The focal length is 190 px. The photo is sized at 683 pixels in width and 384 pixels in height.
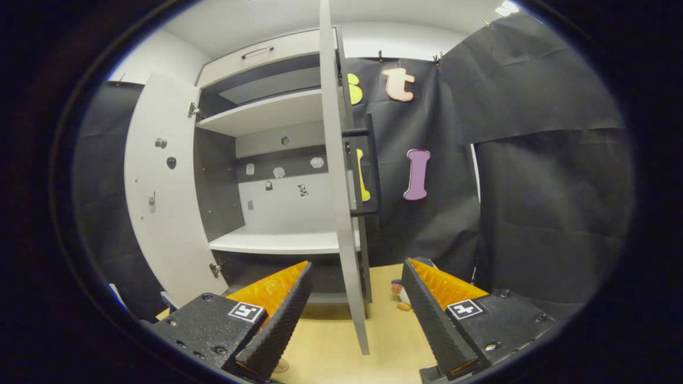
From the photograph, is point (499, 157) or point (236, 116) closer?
point (236, 116)

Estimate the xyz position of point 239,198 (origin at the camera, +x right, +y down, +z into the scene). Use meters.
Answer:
(-0.459, 0.032, 0.752)

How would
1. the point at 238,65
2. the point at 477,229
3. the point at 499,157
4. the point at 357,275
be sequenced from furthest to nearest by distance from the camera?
the point at 477,229 > the point at 499,157 > the point at 238,65 > the point at 357,275

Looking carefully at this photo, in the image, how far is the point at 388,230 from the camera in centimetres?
97.5

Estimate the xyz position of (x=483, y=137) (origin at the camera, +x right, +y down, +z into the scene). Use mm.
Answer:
(652, -285, 650)

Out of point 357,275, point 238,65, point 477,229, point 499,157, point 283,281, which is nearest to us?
point 283,281

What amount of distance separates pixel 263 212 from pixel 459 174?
102.6cm

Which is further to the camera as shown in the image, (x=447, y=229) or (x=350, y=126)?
(x=447, y=229)

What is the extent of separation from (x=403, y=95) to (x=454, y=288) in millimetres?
1078

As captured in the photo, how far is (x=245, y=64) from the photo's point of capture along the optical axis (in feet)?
1.336

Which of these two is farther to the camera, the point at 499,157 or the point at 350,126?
the point at 499,157

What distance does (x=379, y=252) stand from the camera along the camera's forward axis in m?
0.998

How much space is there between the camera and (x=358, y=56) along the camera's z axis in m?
0.929

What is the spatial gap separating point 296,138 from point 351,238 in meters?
0.620

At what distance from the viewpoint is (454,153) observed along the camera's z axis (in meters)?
0.882

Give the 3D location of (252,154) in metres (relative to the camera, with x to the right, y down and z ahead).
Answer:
(-0.382, -0.181, 0.726)

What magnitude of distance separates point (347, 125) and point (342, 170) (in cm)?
28.0

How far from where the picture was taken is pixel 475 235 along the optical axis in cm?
88.6

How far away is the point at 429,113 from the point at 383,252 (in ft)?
3.034

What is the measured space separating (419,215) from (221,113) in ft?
3.384

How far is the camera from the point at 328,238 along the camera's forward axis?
588mm

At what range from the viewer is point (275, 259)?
2.715 ft

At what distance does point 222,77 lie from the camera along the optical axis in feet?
1.375
